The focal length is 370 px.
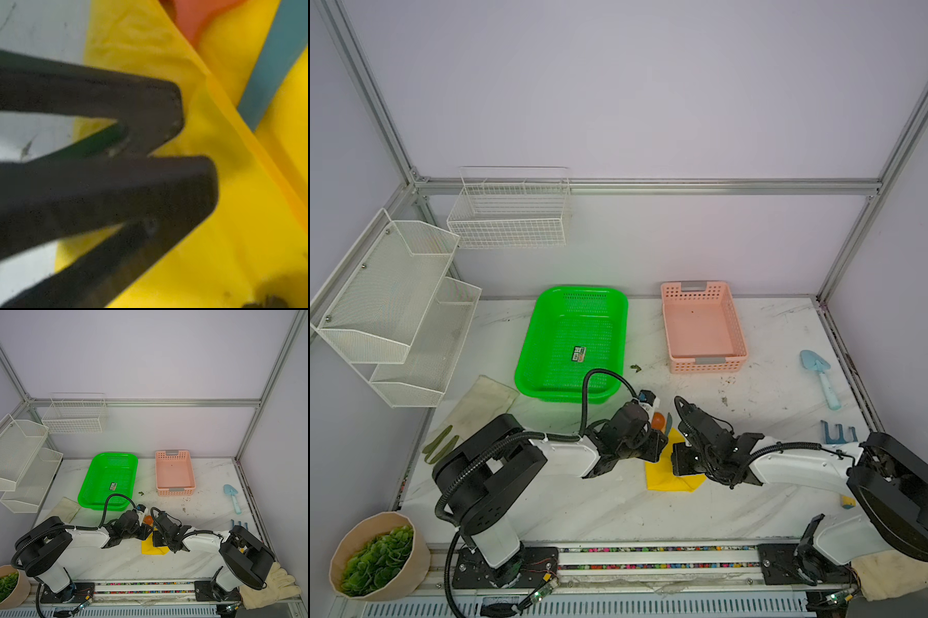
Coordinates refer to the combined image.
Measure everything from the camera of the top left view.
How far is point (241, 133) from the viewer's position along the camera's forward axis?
3.62 inches

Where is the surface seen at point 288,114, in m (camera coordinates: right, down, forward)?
(0.033, -0.009, 0.086)

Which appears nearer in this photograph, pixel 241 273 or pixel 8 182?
pixel 8 182

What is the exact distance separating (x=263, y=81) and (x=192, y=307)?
0.204 ft

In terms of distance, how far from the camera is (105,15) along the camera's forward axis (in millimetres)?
114

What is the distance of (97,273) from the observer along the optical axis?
0.258 feet

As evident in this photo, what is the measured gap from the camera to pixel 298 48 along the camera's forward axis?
0.081 m

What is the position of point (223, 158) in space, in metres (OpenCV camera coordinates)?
(0.018, 0.001, 0.096)

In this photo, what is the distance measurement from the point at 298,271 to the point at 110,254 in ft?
0.144

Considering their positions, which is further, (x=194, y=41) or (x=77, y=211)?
(x=194, y=41)

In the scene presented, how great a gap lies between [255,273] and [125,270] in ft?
0.117

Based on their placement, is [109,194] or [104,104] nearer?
[109,194]

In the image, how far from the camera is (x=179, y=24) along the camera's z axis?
3.84 inches

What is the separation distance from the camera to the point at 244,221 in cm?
9.4

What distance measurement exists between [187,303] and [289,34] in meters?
0.075

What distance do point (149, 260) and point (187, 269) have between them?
31 millimetres

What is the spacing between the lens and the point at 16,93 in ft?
0.273

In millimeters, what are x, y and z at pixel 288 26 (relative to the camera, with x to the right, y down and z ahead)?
(32, -29, 82)

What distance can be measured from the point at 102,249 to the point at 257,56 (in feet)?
0.178

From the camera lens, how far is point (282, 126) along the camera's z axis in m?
0.087

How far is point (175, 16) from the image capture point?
0.326 feet
